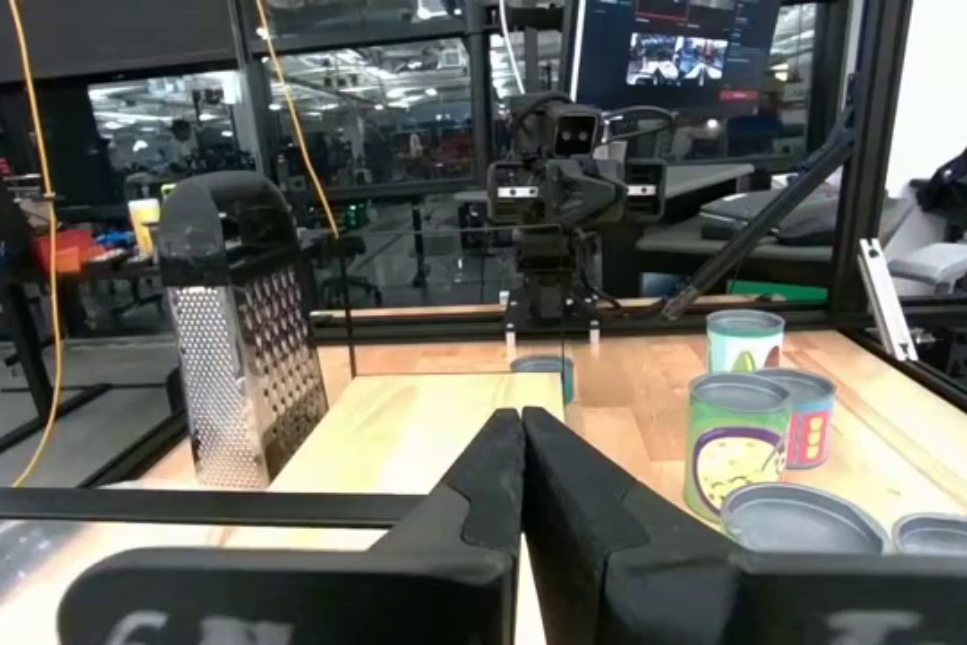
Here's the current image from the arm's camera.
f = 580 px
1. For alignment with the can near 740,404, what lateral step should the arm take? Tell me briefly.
It comes to 17.3 cm right.
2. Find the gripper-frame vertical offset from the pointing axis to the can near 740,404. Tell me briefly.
It's 12.1 cm down in the gripper's frame.
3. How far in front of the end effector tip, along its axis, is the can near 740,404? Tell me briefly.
About 24.5 cm, forward only.
